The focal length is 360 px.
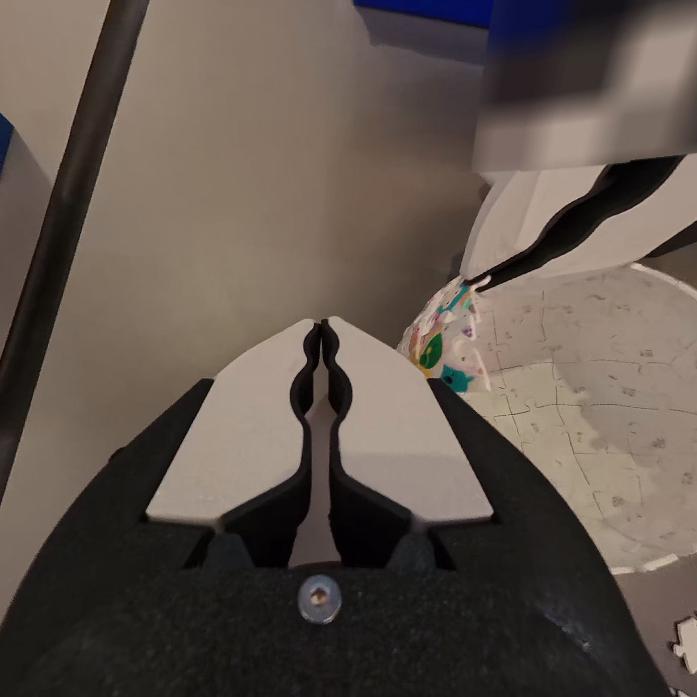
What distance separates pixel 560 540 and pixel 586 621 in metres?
0.01

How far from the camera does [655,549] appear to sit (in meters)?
0.13

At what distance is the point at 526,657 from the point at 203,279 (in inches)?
8.69

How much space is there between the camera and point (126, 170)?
219 mm

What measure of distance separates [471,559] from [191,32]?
333mm

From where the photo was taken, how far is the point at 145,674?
41mm

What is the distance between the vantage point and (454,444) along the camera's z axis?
0.08 m

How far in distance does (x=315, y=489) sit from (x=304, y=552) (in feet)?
0.11

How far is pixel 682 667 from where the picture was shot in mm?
229

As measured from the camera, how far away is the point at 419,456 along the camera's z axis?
7.5cm

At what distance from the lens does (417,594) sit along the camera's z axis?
0.05 meters

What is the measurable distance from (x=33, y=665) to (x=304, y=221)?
0.23 meters

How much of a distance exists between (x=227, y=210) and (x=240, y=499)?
20.8 cm

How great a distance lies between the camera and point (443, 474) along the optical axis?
0.07 meters

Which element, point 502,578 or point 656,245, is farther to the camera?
point 656,245

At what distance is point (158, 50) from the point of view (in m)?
0.23

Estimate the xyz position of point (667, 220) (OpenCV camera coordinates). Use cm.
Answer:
(10.4, -4.2, 12.7)

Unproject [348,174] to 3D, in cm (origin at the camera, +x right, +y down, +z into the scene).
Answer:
(-0.2, -11.6, 24.2)

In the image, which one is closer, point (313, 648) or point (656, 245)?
point (313, 648)

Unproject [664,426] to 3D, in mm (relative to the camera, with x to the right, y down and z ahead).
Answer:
(117, 29, 143)
